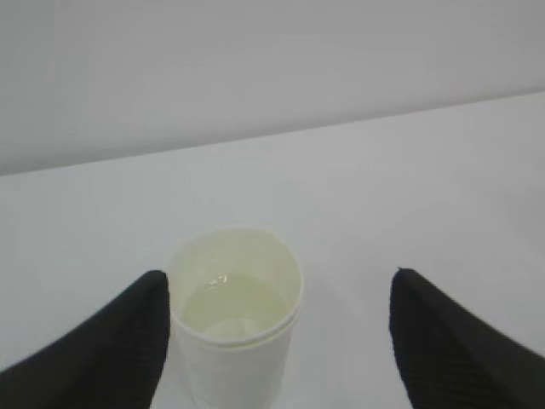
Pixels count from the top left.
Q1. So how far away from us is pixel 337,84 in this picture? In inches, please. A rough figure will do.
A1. 21 in.

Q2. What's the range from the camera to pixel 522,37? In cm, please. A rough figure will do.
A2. 59 cm.

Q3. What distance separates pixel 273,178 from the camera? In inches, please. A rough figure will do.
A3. 17 in.

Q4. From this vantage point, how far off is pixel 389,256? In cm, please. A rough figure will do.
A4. 35 cm.

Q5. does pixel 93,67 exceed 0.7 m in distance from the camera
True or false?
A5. False.

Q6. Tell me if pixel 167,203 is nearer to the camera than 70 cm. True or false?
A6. True.

